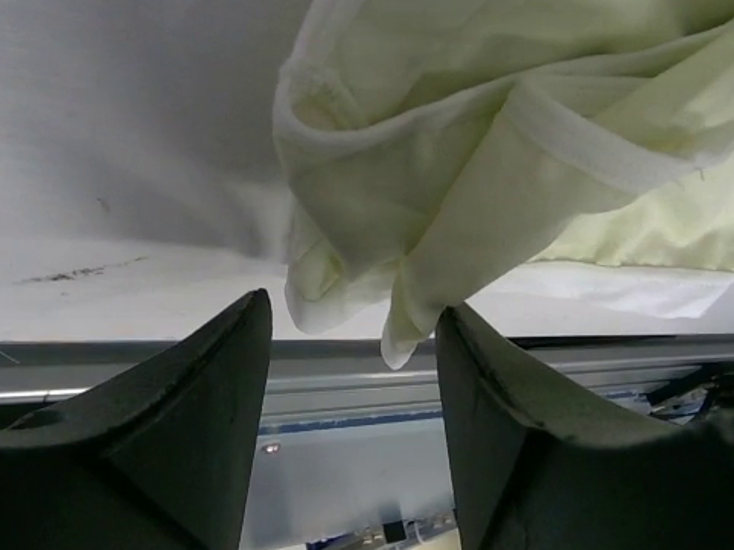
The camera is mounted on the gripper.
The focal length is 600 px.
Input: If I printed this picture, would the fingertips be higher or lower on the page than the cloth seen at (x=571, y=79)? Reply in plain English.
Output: The fingertips are lower in the picture.
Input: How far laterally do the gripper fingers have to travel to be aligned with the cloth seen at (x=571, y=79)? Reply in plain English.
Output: Should be 4.3 cm to the right.
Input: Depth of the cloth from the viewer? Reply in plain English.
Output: I'd say 11.7 cm.
